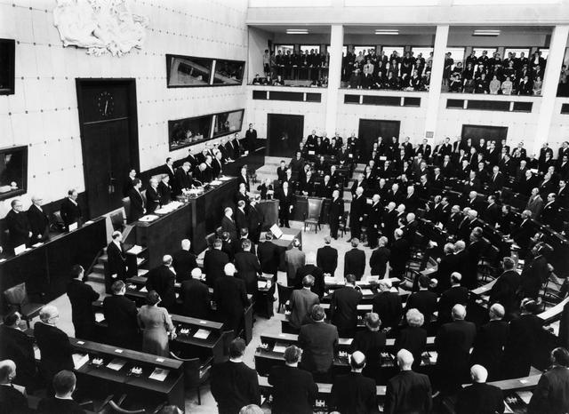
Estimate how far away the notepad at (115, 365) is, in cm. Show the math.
Endpoints: (105, 366), (125, 361)
True size ≈ 26.9 cm
Apparent size = √((125 - 105)² + (366 - 361)²) = 21 px
Focal length ≈ 430 px
Distance = focal length × true size / apparent size = 430 × 26.9 / 21 = 550.8 cm
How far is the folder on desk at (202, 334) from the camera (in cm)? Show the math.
Endpoints: (195, 332), (209, 335)
True size ≈ 21.5 cm
Apparent size = √((209 - 195)² + (335 - 332)²) = 14 px
Distance = focal length × true size / apparent size = 430 × 21.5 / 14 = 660.4 cm
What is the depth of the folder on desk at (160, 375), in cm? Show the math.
Endpoints: (151, 372), (167, 376)
True size ≈ 20.2 cm
Apparent size = √((167 - 151)² + (376 - 372)²) = 16 px
Distance = focal length × true size / apparent size = 430 × 20.2 / 16 = 542.9 cm
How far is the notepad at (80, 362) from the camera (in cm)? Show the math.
Endpoints: (72, 358), (89, 358)
True size ≈ 22.4 cm
Apparent size = 89 - 72 = 17 px
Distance = focal length × true size / apparent size = 430 × 22.4 / 17 = 566.6 cm
